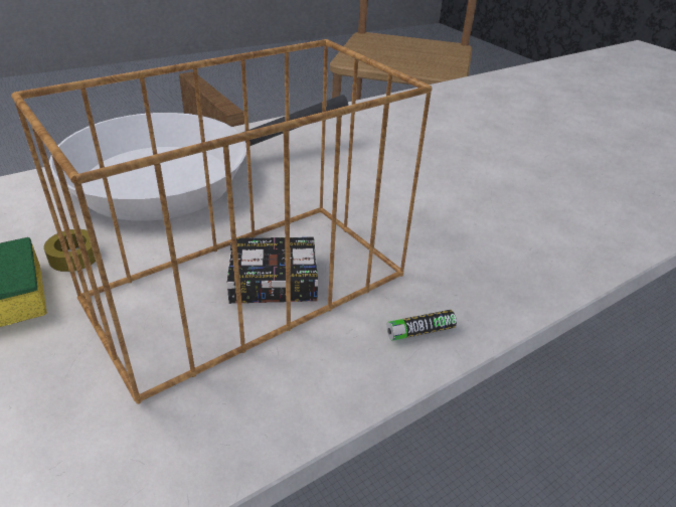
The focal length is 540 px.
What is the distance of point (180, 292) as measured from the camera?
16.17 inches

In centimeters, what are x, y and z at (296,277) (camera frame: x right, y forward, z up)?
(-4.1, 53.7, -2.3)

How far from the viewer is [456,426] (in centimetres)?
121.4

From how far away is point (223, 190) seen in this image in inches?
27.30

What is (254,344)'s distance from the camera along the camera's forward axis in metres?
0.49

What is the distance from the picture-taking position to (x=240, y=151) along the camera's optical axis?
72.6cm

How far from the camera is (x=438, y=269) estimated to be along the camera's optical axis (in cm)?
60.3

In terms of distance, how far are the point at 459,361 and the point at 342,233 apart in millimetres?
222

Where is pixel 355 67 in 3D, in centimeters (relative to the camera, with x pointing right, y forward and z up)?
(1.7, 53.3, 18.2)

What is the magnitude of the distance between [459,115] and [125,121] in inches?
21.52

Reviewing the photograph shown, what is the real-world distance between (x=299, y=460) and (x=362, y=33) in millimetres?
1880

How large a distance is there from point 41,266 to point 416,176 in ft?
1.32

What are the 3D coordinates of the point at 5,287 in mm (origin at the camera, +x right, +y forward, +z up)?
(-300, 494, -30)

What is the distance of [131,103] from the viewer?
100.49 inches

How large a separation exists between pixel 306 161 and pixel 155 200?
0.815ft

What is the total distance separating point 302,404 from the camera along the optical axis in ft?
1.48

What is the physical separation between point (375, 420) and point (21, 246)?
0.39 meters

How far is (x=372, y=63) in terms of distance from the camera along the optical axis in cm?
50.9
